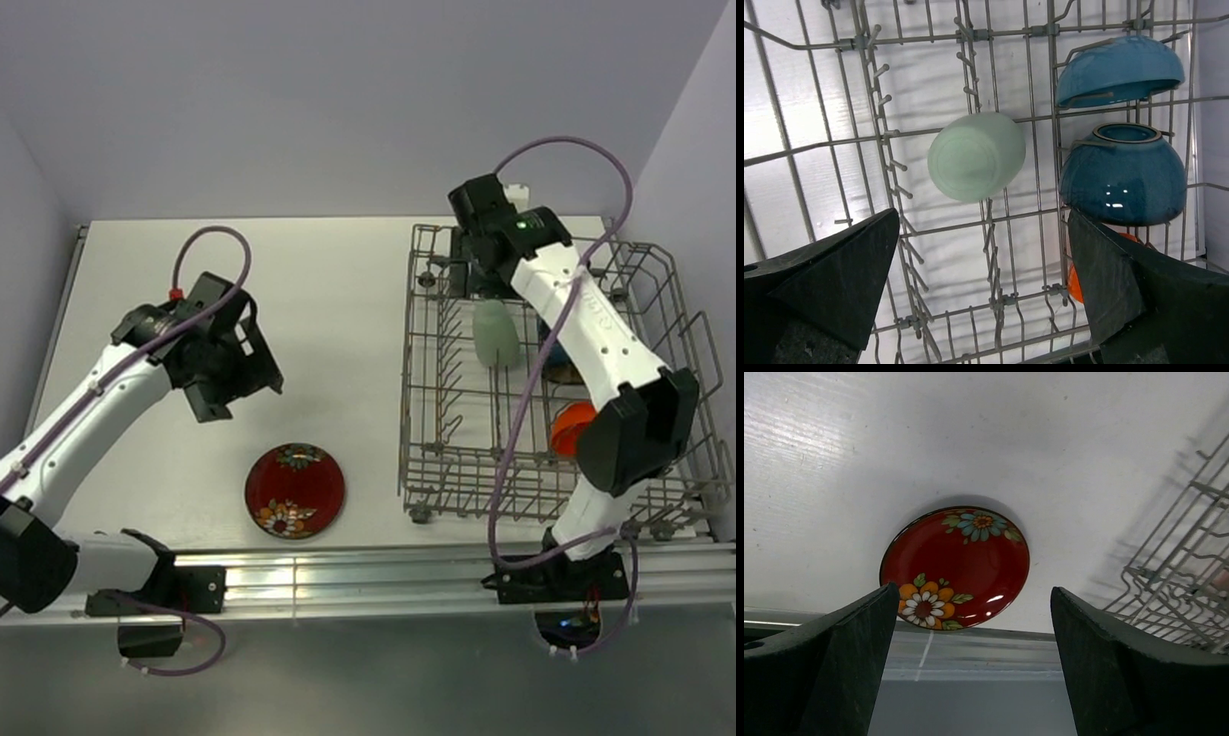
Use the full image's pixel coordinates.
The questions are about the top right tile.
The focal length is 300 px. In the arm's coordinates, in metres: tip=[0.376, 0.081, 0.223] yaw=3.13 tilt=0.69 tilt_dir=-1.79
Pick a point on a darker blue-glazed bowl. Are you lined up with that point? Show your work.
Darker blue-glazed bowl: at (1123, 178)
Where the gripper would land if lowered straight down: (971, 189)
Offset right in the image ≈ 0.135 m
Offset up in the image ≈ -0.003 m
Image right, in the arm's axes = (cos(yaw), sin(yaw)) = (cos(3.13), sin(3.13)) = (-1.000, 0.012)
Image up, in the arm's axes = (-sin(yaw), cos(yaw)) = (-0.012, -1.000)
Move = offset right · image right + offset up · image up = 0.135 · (-1.000, 0.012) + (-0.003) · (-0.012, -1.000) = (-0.135, 0.005) m
New position = tip + move = (0.376, 0.081) + (-0.135, 0.005) = (0.241, 0.086) m
Distance to move = √((-0.135)² + 0.005²) = 0.135 m
Lined up (within 0.02 m)? 0.135 ≥ 0.02, so no
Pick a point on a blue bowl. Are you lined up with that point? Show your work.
Blue bowl: at (1119, 68)
Where the gripper would land if lowered straight down: (971, 189)
Offset right in the image ≈ 0.126 m
Offset up in the image ≈ 0.088 m
Image right, in the arm's axes = (cos(yaw), sin(yaw)) = (cos(3.13), sin(3.13)) = (-1.000, 0.012)
Image up, in the arm's axes = (-sin(yaw), cos(yaw)) = (-0.012, -1.000)
Move = offset right · image right + offset up · image up = 0.126 · (-1.000, 0.012) + 0.088 · (-0.012, -1.000) = (-0.127, -0.086) m
New position = tip + move = (0.376, 0.081) + (-0.127, -0.086) = (0.249, -0.005) m
Distance to move = √((-0.127)² + (-0.086)²) = 0.153 m
Lined up (within 0.02 m)? 0.153 ≥ 0.02, so no
